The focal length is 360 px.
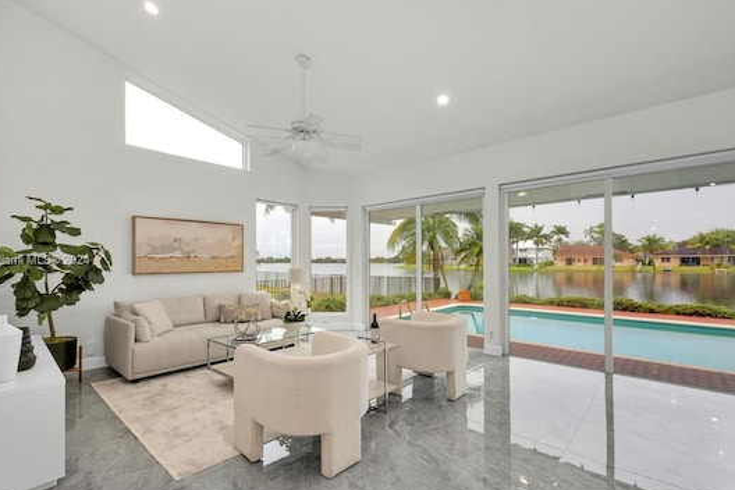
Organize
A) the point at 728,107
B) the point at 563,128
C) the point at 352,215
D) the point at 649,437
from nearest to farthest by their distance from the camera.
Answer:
the point at 649,437, the point at 728,107, the point at 563,128, the point at 352,215

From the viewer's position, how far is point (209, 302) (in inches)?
203

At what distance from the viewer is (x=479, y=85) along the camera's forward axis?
4.05 m

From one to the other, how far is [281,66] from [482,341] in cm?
464

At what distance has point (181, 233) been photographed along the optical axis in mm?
5165

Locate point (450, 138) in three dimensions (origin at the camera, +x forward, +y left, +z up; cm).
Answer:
(523, -116, 149)

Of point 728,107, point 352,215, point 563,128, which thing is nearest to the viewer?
point 728,107

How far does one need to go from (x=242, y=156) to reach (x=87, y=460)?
487 cm

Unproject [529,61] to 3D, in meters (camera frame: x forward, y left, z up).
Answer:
(3.59, -1.54, 1.74)

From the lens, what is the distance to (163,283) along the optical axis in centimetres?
499

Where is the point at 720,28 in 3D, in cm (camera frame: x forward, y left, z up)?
(300, -277, 169)

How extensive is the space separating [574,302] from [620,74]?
260 centimetres

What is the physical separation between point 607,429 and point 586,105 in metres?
3.30

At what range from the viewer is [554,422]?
2.90 meters

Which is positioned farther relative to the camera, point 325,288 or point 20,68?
point 325,288

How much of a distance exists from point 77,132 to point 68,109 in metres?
0.27

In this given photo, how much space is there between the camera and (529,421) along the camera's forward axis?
2925mm

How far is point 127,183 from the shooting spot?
4706 mm

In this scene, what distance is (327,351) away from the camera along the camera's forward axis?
8.71ft

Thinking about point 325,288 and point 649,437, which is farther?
point 325,288

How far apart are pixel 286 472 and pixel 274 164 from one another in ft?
17.4

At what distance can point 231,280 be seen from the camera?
18.9 feet

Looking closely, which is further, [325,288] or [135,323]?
[325,288]
